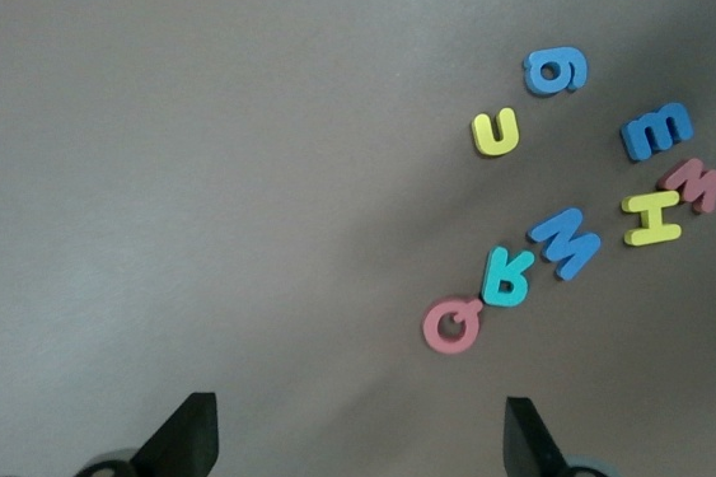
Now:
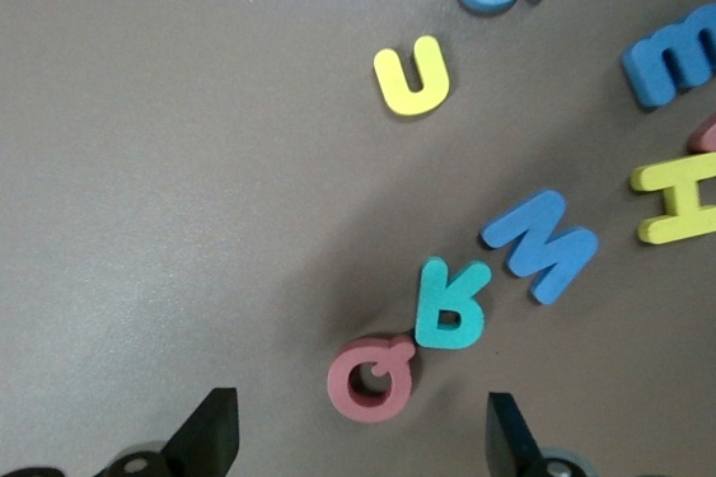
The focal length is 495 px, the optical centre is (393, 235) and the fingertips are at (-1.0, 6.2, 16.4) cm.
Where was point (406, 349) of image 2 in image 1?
[477, 304]
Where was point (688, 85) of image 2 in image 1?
[659, 149]
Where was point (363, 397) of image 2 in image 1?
[445, 336]
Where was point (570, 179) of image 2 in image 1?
[585, 202]
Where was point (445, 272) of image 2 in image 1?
[506, 256]
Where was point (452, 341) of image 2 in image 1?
[506, 301]
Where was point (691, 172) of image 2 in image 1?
[658, 202]
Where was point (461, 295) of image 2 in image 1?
[514, 271]
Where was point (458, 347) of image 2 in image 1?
[510, 305]
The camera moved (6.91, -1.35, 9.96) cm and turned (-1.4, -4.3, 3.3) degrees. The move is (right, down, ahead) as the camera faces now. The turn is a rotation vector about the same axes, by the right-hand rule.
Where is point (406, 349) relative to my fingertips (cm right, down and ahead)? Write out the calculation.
Same point in image 1: (477, 304)
Lens distortion: small
With the camera's turn undone = (477, 304) rotated by (1.4, 4.3, -3.3) degrees = (519, 287)
Shift in x = 519 − 406 = 113 px
Pixels from centre = 519 − 393 = 126 px
Depth = (focal length × move right − pixels from centre × move ahead) ÷ shift = (495 × 6.91 − 126 × 9.96) ÷ 113 = (3420.45 − 1254.96) ÷ 113 = 2165.49 ÷ 113 = 19.2 cm
Right of the camera = (x − centre x) × depth ÷ focal length = (406 − 393) × 19.2 ÷ 495 = 0.5 cm
Down from the camera = (y − centre y) × depth ÷ focal length = (349 − 235) × 19.2 ÷ 495 = 4.4 cm
From the fingertips = (right, down, depth) − fingertips = (0.5, 4.4, 19.2) − (-1.0, 6.2, 16.4) = (1.5, -1.8, 2.8) cm
Would closing now pinch that exact spot? no
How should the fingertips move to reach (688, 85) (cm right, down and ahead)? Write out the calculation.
Same point in image 1: (659, 149)
Lens distortion: small
With the camera's turn undone = (659, 149) rotated by (1.4, 4.3, -3.3) degrees = (704, 115)
Shift in y = 115 − 85 = 30 px
Pixels from centre = 115 − 235 = -120 px
Depth = (focal length × move down − pixels from centre × move ahead) ÷ shift = (495 × (-1.35) − (-120) × 9.96) ÷ 30 = (-668.25 − (-1195.2)) ÷ 30 = 526.95 ÷ 30 = 17.6 cm
Right of the camera ≈ 10.6 cm
Down from the camera ≈ -5.4 cm
From the fingertips = (right, down, depth) − fingertips = (10.6, -5.4, 17.6) − (-1.0, 6.2, 16.4) = (11.6, -11.6, 1.2) cm
Would closing now pinch that exact spot? no
